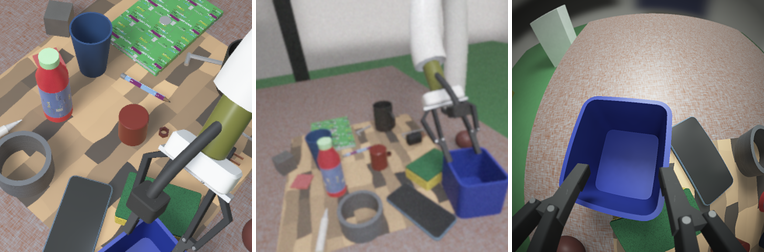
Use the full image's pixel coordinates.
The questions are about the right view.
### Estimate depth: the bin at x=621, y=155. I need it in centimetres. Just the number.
19.1

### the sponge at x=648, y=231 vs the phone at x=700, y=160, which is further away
phone

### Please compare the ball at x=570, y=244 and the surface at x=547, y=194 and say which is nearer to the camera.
ball at x=570, y=244

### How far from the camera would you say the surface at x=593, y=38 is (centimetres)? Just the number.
39.7

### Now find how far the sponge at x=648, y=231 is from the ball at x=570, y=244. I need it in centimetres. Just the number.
11.9

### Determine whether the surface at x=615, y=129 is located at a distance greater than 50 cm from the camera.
no

